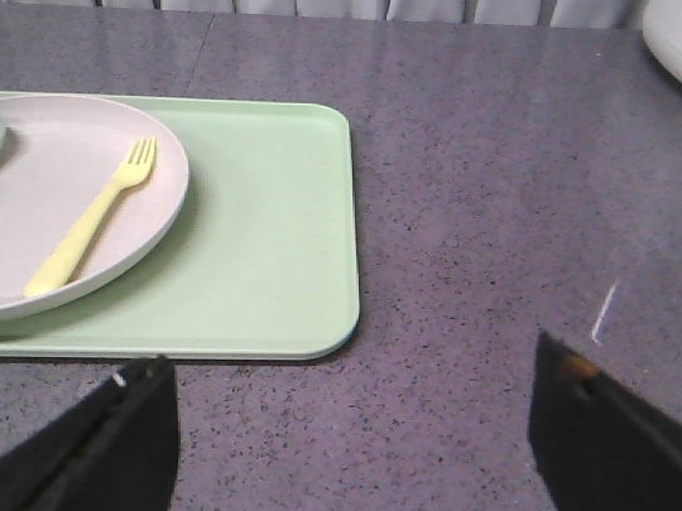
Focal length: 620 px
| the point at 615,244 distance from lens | 16.8 in. |
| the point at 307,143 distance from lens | 19.5 in. |
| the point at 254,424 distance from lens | 12.4 in. |
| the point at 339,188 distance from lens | 17.9 in. |
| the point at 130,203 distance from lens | 16.9 in. |
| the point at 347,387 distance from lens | 13.1 in. |
